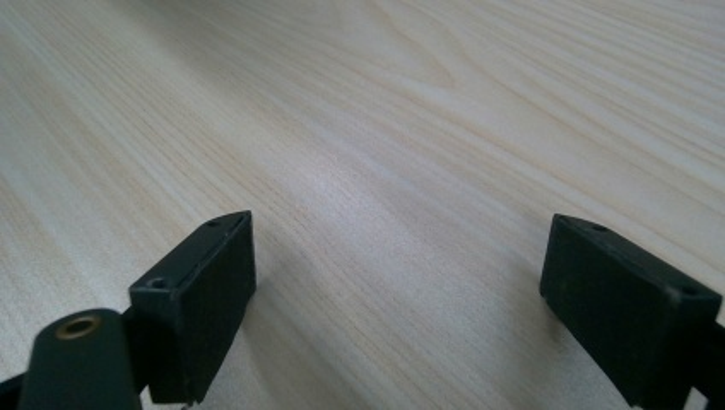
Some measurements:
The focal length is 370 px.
Pick the farther one: the surface at (556, 339) or the surface at (589, 93). Answer in a sentence. Answer: That's the surface at (589, 93).
How far does the surface at (534, 79) lie from the point of view of this shot? Tell me briefly. Answer: Roughly 144 mm from the viewpoint.
What is the depth separation between the surface at (371, 347) and the surface at (101, 140), the farther of the two? Tell me briefly. Answer: Something like 33 mm.
What's the distance to the surface at (166, 207) from the camera position? Tell me briefly. Answer: Estimated at 116 mm.
i need the depth for the surface at (635, 149)
Tell me briefly. Answer: Roughly 127 mm.
Could you work out the distance between the surface at (534, 79) and the surface at (635, 149)? Tell me briefly. Answer: About 44 mm apart.
Now find how far the surface at (371, 347) is from the surface at (101, 140). Tell me briefly. Answer: Around 116 mm.
